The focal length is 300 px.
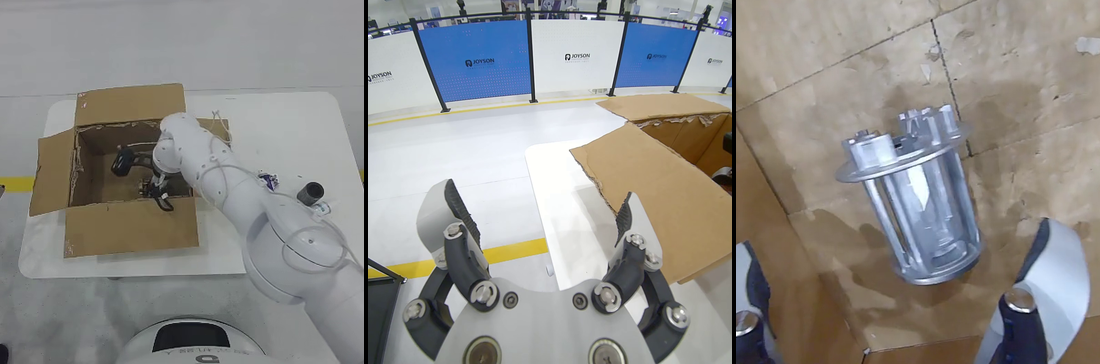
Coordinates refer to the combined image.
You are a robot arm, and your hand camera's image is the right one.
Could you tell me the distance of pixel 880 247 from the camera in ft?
0.571

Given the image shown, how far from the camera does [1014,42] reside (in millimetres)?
135

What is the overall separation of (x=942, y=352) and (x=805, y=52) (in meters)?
0.185

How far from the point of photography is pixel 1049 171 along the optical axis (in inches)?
5.92

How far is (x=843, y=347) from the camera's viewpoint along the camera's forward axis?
181 mm

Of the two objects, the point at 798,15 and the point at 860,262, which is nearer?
the point at 798,15

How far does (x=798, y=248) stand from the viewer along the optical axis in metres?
0.173

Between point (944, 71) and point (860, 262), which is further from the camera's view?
point (860, 262)

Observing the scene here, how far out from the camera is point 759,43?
0.146 m

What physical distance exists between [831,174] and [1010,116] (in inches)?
3.76

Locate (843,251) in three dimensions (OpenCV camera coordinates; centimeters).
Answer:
(-4.6, 4.2, 17.8)

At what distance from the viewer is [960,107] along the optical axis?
0.146 m

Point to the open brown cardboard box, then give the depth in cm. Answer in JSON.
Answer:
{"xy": [1056, 89], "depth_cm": 13.9}

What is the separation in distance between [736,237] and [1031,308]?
0.128m

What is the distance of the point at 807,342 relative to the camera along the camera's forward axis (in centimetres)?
15.5

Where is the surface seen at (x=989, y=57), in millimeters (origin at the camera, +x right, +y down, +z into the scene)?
(30, -53, 138)

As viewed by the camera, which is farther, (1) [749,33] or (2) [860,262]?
(2) [860,262]
